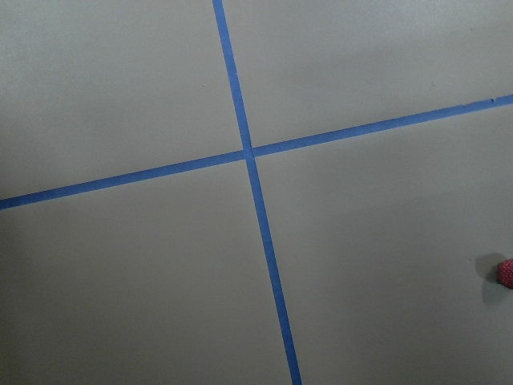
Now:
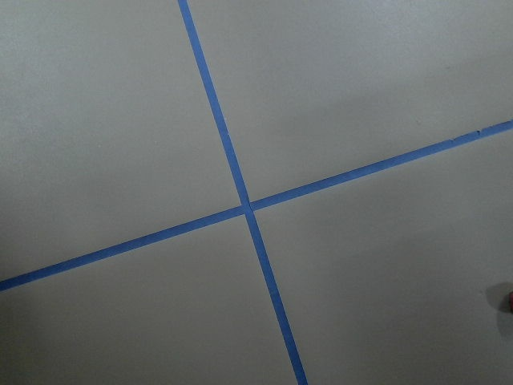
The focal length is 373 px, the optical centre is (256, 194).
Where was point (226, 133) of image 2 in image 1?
[234, 73]
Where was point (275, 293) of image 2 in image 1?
[268, 241]
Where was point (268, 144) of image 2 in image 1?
[277, 90]
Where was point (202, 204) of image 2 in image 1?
[203, 144]
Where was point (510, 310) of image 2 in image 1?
[496, 280]
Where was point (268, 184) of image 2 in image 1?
[273, 130]
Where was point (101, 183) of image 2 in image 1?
[100, 111]
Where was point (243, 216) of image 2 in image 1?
[243, 161]
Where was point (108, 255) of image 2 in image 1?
[102, 186]
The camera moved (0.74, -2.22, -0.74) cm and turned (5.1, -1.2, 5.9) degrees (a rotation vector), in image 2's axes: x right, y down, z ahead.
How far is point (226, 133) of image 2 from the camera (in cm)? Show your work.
In image 1: (234, 73)
Lens distortion: small
With the camera's turn undone = (234, 73) rotated by (-5.1, 1.2, -5.9) degrees = (232, 111)
Shift in y = 111 - 133 = -22 px
Pixels from centre = 111 - 194 = -83 px
Depth = (focal length · move down - pixels from centre · move ahead) / shift = (373 · (-2.22) - (-83) · (-0.74)) / (-22) = (-828.06 - 61.42) / (-22) = -889.48 / (-22) = 40.4 cm
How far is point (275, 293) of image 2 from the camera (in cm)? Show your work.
In image 1: (268, 241)
Lens distortion: small
With the camera's turn undone = (268, 241) rotated by (-5.1, 1.2, -5.9) degrees = (283, 273)
Shift in y = 273 - 293 = -20 px
Pixels from centre = 273 - 194 = 79 px
Depth = (focal length · move down - pixels from centre · move ahead) / shift = (373 · (-2.22) - 79 · (-0.74)) / (-20) = (-828.06 - (-58.46)) / (-20) = -769.6 / (-20) = 38.5 cm
